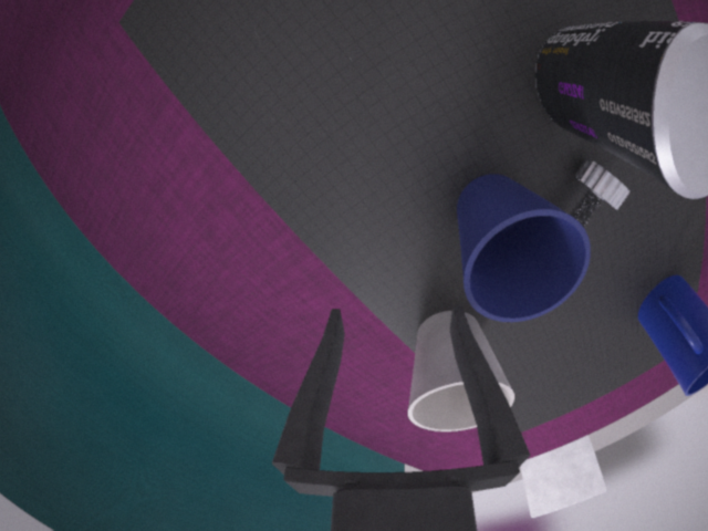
the cup at (518,253) distance from lens ... 18.3 cm
more distant: pixel (444,48) or the can at (653,97) ... Pixel (444,48)
real distance the mug at (675,342) to the can at (653,97) ... 27.7 cm
